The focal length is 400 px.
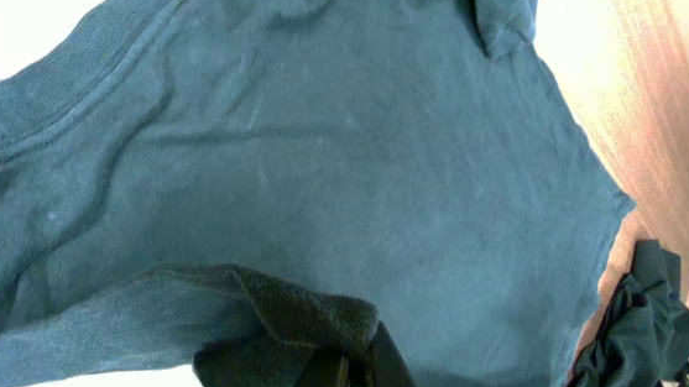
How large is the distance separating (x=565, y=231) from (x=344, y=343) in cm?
40.5

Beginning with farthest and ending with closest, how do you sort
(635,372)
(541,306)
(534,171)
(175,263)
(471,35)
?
1. (635,372)
2. (541,306)
3. (534,171)
4. (471,35)
5. (175,263)

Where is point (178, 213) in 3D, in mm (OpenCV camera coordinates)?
(-74, 9, 182)

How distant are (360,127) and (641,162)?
1.547ft

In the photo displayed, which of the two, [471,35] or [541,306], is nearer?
[471,35]

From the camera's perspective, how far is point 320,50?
0.216 meters

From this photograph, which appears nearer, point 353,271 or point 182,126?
point 182,126

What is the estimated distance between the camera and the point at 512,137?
331 millimetres

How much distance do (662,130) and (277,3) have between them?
0.595 meters

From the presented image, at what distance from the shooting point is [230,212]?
7.79 inches

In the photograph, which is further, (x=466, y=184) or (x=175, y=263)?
(x=466, y=184)

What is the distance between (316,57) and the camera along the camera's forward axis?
214 millimetres

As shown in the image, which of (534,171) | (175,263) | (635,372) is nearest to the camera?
(175,263)

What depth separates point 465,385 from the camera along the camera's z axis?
0.336m

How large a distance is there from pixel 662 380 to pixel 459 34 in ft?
1.482

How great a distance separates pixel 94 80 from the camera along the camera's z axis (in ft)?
0.524

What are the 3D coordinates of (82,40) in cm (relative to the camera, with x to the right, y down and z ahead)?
(-10.0, -5.8, 15.6)

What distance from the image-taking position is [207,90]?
185 mm

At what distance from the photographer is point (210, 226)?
0.192 metres

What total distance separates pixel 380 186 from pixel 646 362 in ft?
1.457

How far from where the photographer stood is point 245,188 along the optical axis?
0.201m

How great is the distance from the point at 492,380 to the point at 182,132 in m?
0.340

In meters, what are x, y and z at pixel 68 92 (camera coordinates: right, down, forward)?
(-0.105, -0.038, 0.155)
